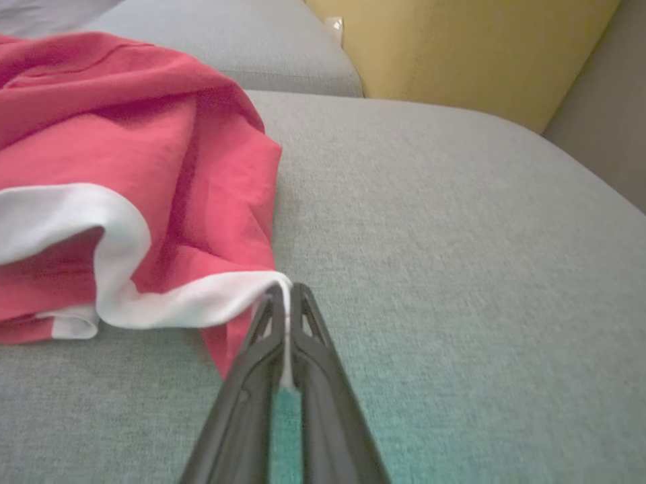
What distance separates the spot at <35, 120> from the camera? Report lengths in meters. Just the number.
0.125
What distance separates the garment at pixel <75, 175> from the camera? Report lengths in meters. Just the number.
0.105
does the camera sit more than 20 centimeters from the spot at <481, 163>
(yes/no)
yes
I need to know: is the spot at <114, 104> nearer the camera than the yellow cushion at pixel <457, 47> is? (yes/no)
yes
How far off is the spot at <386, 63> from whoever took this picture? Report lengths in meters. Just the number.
0.594
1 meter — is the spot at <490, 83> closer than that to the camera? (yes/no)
yes
